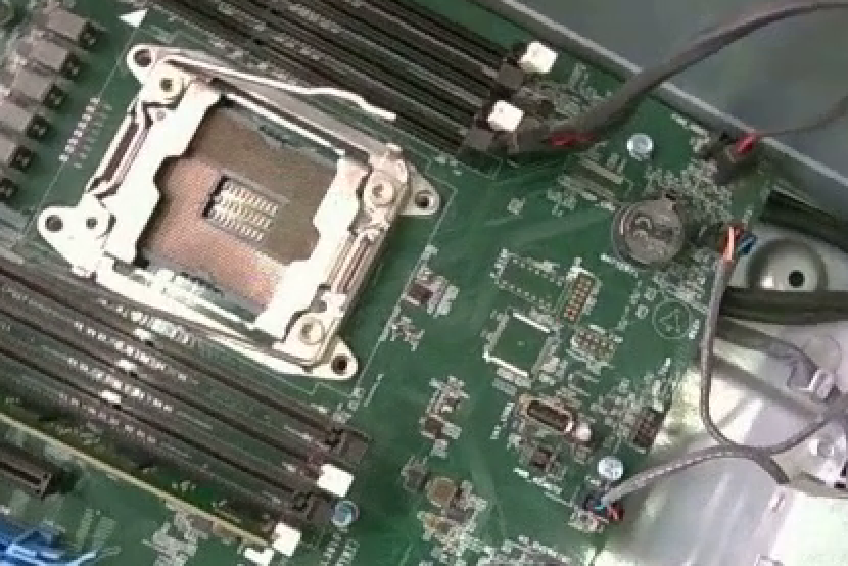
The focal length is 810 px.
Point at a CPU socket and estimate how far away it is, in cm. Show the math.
Pixel: (229, 186)
Endpoints: (117, 135), (373, 263)
Span in the image = sqrt((373 - 117)**2 + (263 - 135)**2) = 286 px
Physical span ~ 8.3 cm
Depth = focal length * physical span / span in the image = 810 * 8.3 / 286 = 23.5 cm
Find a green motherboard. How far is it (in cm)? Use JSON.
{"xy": [524, 356], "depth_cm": 24.8}
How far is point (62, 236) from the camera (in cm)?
23.6
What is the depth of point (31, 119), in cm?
23.1
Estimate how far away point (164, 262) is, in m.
0.236
